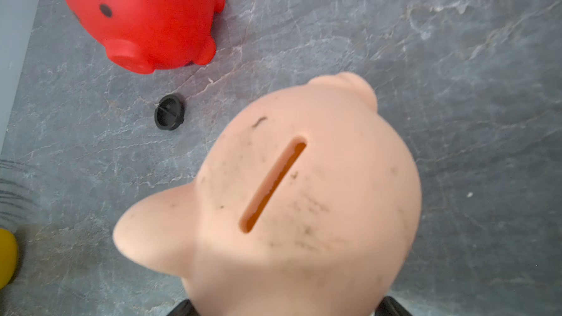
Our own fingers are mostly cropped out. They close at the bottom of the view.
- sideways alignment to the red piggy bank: left 107 mm
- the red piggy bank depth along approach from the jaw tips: 128 mm
